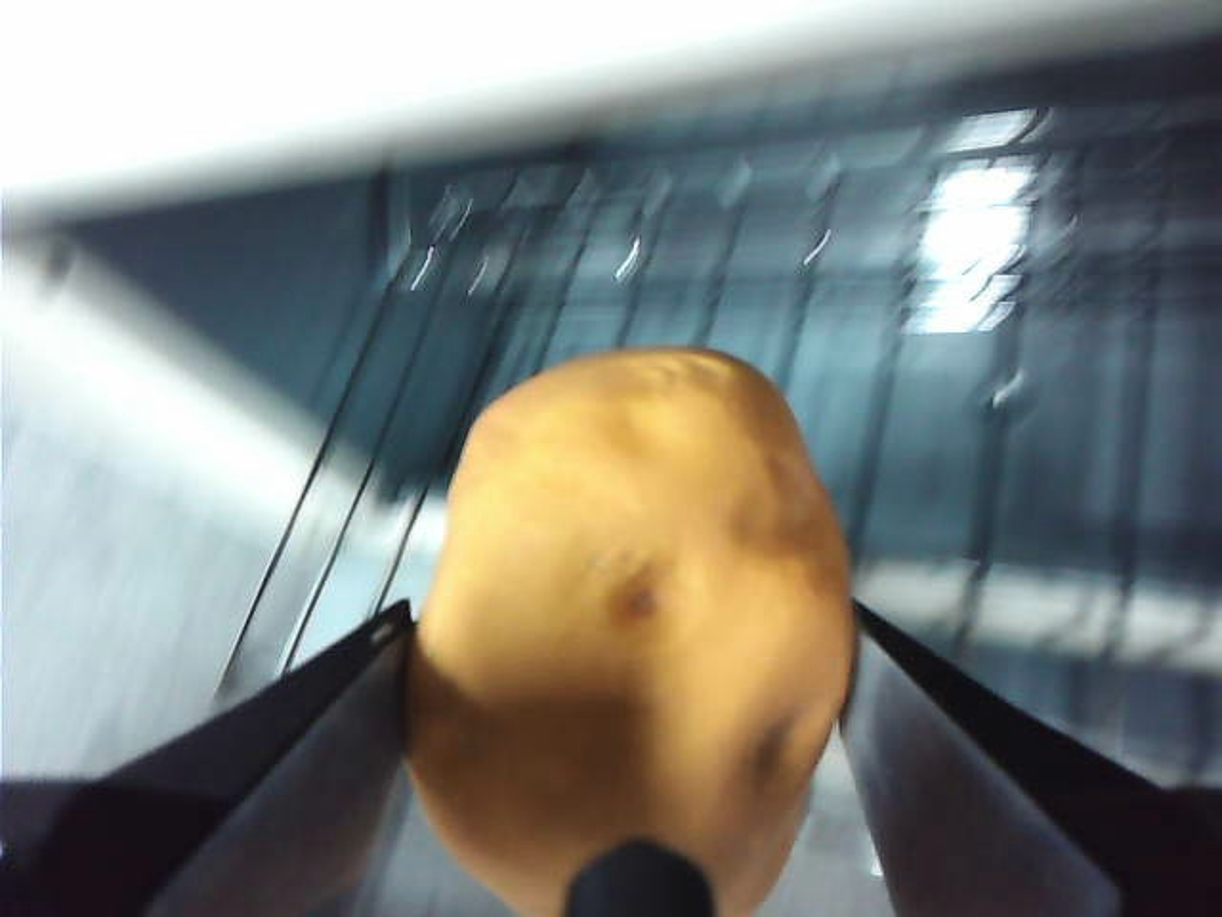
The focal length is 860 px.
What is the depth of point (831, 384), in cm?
24.9
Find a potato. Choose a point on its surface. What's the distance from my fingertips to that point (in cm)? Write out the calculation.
Where the fingertips would meet: at (625, 621), depth ≈ 13.4 cm
Potato: at (631, 633), depth ≈ 9.9 cm
Ahead = object depth - fingertip depth = 9.9 - 13.4 = -3.5 cm
Right of the fingertips ≈ 0.1 cm
Down from the fingertips ≈ -0.5 cm
Total distance = √(ahead² + right² + down²) = √((-3.5)² + 0.1² + (-0.5)²) = 3.5 cm
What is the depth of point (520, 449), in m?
0.108
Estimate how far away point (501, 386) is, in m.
0.304
